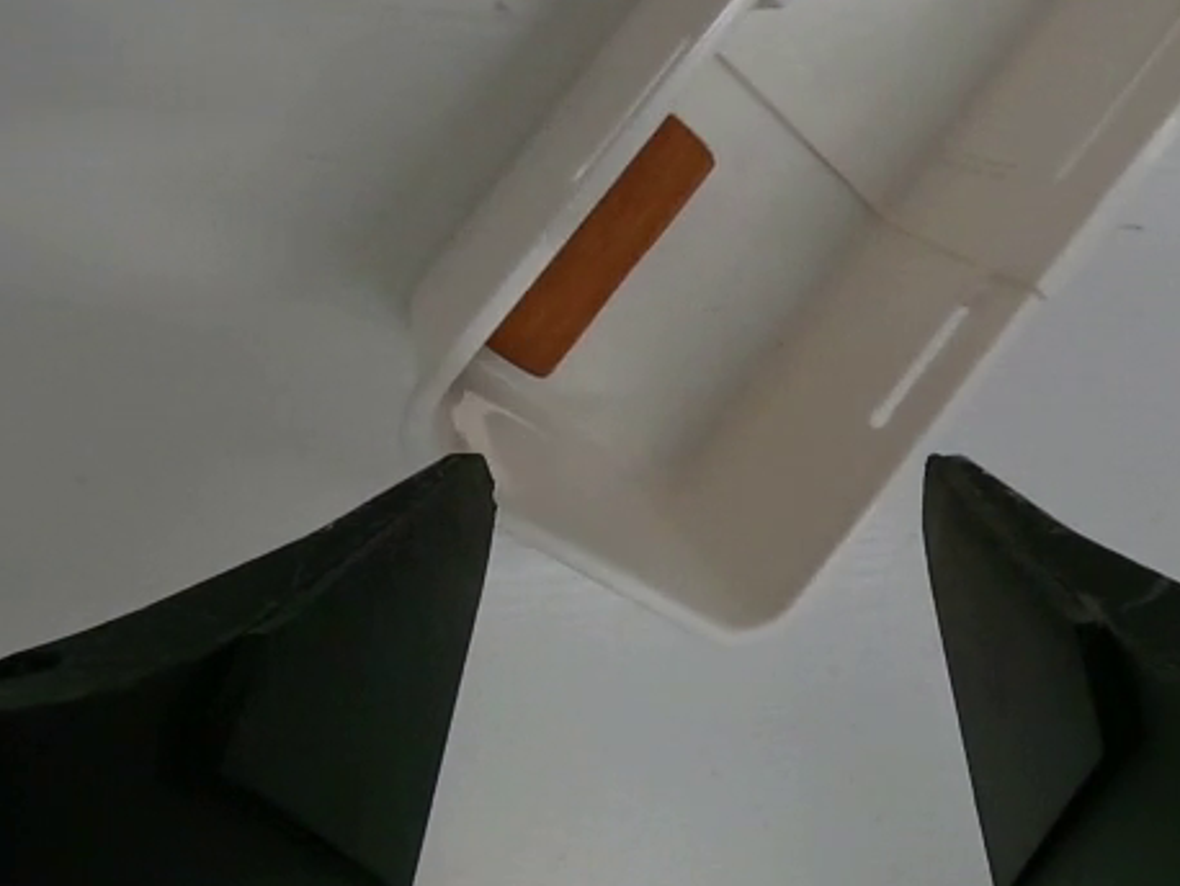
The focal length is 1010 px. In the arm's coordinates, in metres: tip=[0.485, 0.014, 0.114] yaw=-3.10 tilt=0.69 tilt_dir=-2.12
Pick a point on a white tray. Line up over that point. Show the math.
White tray: pixel (905, 186)
Spot straight below the gripper: (565, 343)
Gap right in the picture: about 0.097 m
Gap up in the picture: about 0.023 m
Picture right, in the arm's axes = (cos(yaw), sin(yaw)) = (cos(-3.10), sin(-3.10)) = (-0.999, -0.042)
Picture up, in the arm's axes = (-sin(yaw), cos(yaw)) = (0.042, -0.999)
Move = gap right * picture right + gap up * picture up = 0.097 * (-0.999, -0.042) + 0.023 * (0.042, -0.999) = (-0.096, -0.027) m
Target = tip + move = (0.485, 0.014) + (-0.096, -0.027) = (0.389, -0.013) m
Length of the move = sqrt((-0.096)^2 + (-0.027)^2) = 0.100 m
Lined up already (within 0.02 m)? 0.100 >= 0.02, so no
